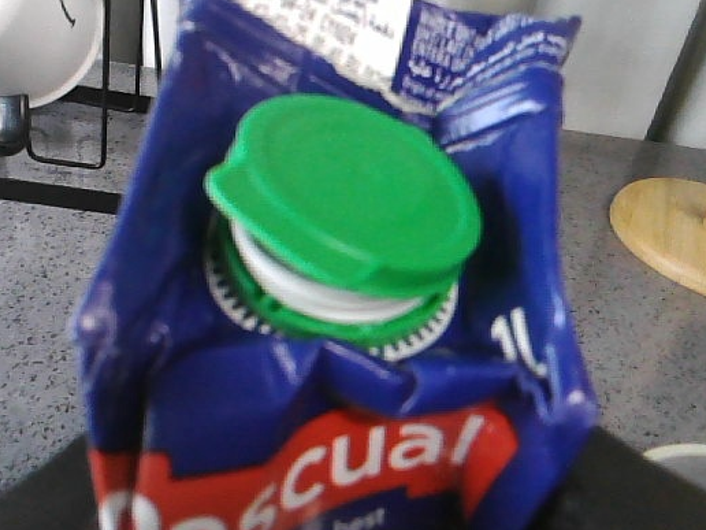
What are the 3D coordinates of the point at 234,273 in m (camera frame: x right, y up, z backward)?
(-0.012, -0.001, -0.068)

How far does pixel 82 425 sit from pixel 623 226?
34.0 cm

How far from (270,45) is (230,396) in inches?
1.72

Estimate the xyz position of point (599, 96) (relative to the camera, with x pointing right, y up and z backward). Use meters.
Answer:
(0.199, 0.135, -0.534)

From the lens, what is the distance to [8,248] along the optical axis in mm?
355

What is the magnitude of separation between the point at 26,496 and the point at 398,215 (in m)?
0.05

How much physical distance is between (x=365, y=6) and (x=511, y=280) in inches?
1.60

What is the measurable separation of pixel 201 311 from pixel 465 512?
3.8 centimetres

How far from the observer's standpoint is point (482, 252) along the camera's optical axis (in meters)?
0.08

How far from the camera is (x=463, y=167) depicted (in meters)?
0.08

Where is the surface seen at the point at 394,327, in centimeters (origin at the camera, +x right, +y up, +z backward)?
(0.4, -0.6, -7.0)

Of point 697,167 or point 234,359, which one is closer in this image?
point 234,359

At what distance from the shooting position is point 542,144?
2.89 inches

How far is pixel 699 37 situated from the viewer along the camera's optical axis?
49.2 cm

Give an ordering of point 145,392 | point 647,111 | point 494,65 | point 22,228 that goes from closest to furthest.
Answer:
point 145,392
point 494,65
point 22,228
point 647,111

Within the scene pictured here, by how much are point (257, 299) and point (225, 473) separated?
0.02 metres

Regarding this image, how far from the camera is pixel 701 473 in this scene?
0.24 m

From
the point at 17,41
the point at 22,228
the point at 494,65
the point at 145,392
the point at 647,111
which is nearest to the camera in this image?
the point at 145,392

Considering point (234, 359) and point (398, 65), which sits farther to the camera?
point (398, 65)

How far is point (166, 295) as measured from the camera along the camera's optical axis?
6.3cm

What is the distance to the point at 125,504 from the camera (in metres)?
0.06

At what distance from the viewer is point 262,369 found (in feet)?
0.20

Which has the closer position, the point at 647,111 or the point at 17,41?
the point at 17,41
